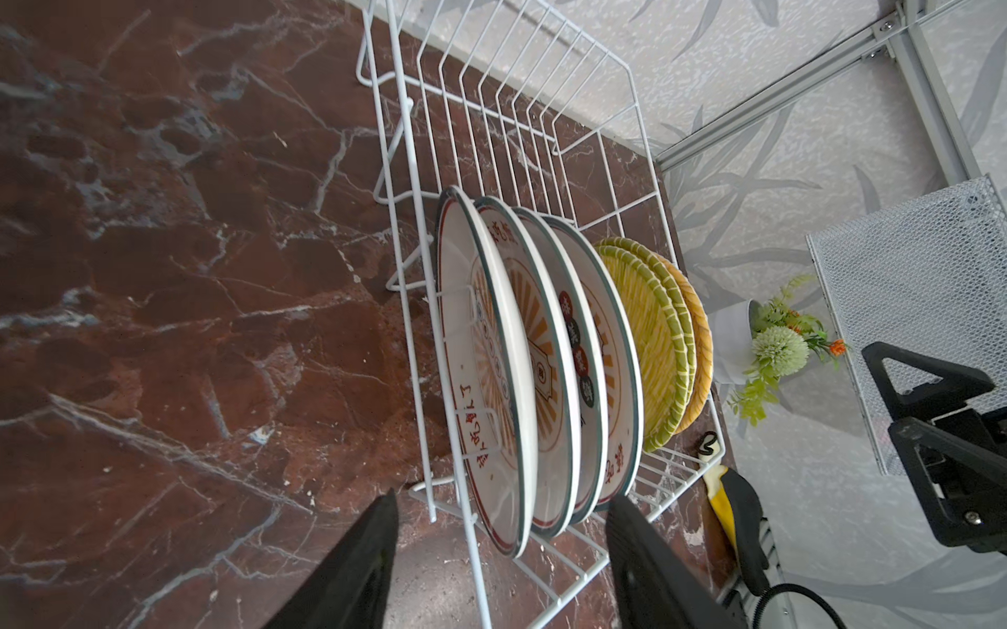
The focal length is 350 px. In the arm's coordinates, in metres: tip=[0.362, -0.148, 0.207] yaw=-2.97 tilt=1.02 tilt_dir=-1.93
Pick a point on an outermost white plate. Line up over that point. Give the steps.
Outermost white plate: pixel (624, 385)
Going straight down, the gripper lands at: (315, 478)
Offset right in the image ≈ 0.093 m
Offset up in the image ≈ 0.044 m
Image right, in the arm's axes = (cos(yaw), sin(yaw)) = (cos(-2.97), sin(-2.97)) = (-0.985, -0.171)
Image up, in the arm's axes = (-sin(yaw), cos(yaw)) = (0.171, -0.985)
Move = offset right · image right + offset up · image up = 0.093 · (-0.985, -0.171) + 0.044 · (0.171, -0.985) = (-0.084, -0.059) m
Target = tip + move = (0.362, -0.148) + (-0.084, -0.059) = (0.278, -0.207) m
Length of the move = √((-0.084)² + (-0.059)²) = 0.103 m
Lined up before the move (within 0.02 m)? 0.103 ≥ 0.02, so no
